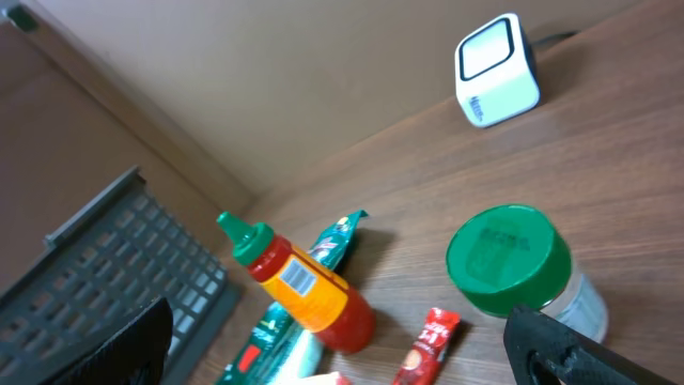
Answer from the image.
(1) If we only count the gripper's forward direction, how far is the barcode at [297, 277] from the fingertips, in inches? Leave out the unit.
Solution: 6.7
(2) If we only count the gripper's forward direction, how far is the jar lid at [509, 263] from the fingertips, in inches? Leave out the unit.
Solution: 3.3
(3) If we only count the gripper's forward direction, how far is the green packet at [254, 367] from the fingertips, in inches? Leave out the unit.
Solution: 7.3
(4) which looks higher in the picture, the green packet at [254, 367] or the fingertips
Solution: The fingertips.
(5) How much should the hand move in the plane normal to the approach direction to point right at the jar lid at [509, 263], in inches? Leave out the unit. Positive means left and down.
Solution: (-3.6, 1.7)
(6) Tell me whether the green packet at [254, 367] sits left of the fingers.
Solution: Yes.
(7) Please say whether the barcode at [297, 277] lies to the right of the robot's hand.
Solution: No.
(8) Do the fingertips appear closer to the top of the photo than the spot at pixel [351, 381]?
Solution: Yes.
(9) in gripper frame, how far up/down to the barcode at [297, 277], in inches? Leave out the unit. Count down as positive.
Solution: 4.8
